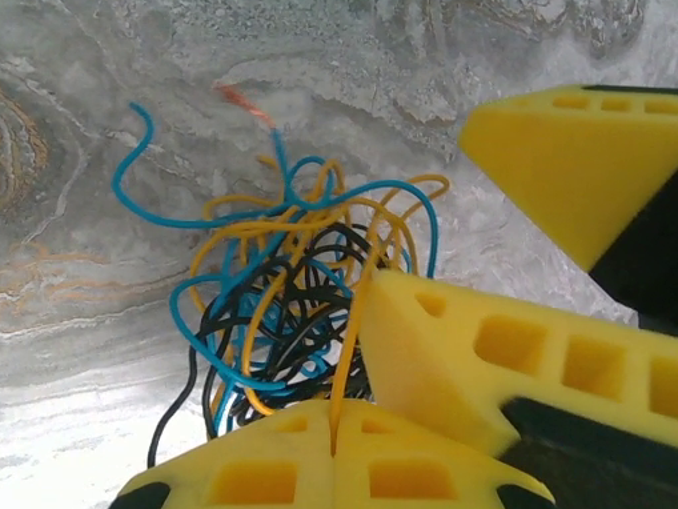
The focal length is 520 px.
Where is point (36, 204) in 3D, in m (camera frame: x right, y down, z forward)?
(-0.083, -0.014, 0.140)

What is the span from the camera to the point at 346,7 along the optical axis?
0.199 meters

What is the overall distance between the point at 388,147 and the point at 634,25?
0.791ft

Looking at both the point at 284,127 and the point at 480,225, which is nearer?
the point at 284,127

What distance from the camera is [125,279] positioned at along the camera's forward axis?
15.7cm

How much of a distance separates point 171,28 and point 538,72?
0.666 ft

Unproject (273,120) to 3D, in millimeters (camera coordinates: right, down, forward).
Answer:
(-23, -48, 183)

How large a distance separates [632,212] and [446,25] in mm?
128

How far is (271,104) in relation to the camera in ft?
0.597

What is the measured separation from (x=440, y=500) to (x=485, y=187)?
0.214 meters

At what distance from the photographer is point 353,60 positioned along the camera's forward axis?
7.98 inches

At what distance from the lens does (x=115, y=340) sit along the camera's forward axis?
15.7 cm

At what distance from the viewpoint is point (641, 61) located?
0.352 meters

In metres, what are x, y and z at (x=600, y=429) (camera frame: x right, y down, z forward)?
(0.033, 0.022, 0.067)

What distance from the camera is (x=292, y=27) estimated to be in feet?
0.606

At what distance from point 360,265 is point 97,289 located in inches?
3.82

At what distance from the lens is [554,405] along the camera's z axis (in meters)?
0.070

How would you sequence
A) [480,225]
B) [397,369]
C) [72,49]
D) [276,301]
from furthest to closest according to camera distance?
[480,225]
[276,301]
[72,49]
[397,369]

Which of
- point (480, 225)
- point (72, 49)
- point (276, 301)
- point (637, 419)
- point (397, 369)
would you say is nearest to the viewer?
point (637, 419)

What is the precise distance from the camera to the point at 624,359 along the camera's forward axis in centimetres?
7.6

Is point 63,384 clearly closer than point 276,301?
Yes

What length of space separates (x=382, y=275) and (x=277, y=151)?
0.104m

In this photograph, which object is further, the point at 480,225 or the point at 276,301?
the point at 480,225
